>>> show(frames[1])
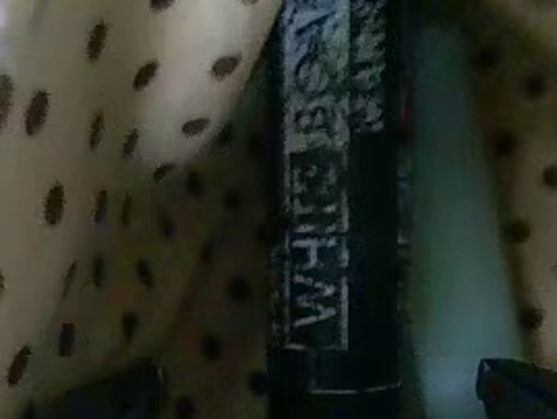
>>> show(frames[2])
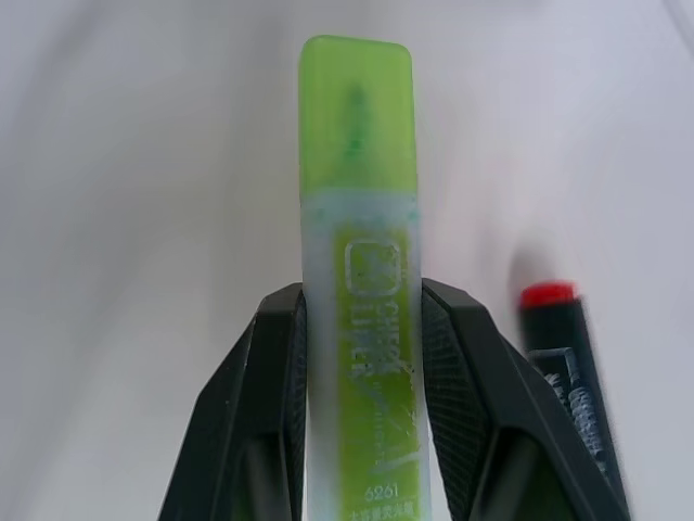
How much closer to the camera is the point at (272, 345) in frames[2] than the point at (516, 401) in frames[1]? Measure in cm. 2.7 cm
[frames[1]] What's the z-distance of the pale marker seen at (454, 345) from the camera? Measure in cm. 12.1 cm
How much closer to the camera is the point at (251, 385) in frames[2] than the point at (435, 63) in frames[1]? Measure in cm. 6.2 cm
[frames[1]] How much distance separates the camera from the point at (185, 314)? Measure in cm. 12.2 cm
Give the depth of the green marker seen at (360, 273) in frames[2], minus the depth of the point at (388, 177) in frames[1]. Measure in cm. -2.7 cm
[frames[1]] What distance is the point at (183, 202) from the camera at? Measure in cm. 11.8 cm
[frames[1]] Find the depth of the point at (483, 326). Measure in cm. 12.0 cm
